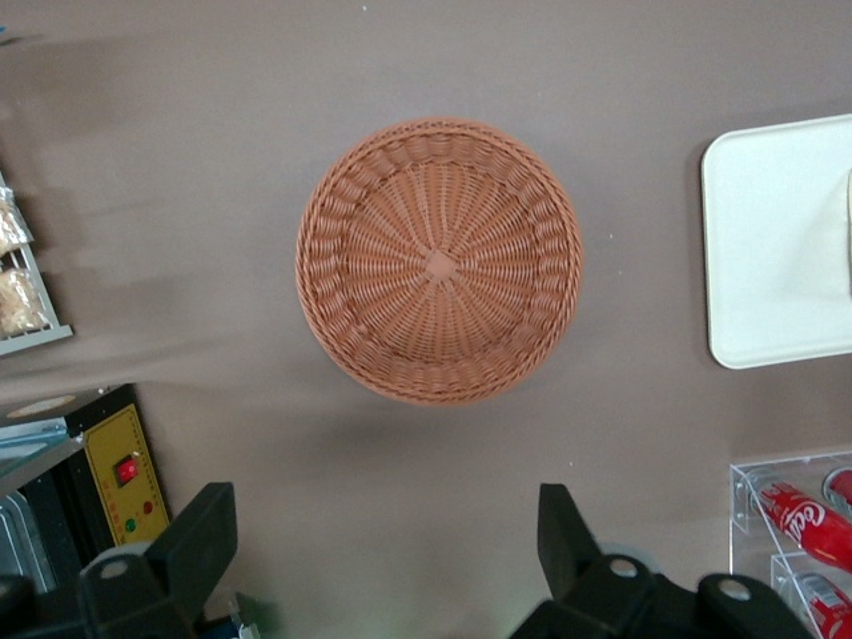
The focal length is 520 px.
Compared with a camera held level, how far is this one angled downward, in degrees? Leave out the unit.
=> 80
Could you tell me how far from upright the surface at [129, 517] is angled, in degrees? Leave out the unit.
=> 4
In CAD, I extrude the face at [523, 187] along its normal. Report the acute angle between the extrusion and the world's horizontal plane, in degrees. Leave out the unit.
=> 34
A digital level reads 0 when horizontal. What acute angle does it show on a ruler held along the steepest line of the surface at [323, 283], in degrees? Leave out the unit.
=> 57
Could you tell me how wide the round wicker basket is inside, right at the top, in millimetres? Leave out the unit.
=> 274
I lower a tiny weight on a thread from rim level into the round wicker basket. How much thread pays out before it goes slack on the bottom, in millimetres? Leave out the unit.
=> 45
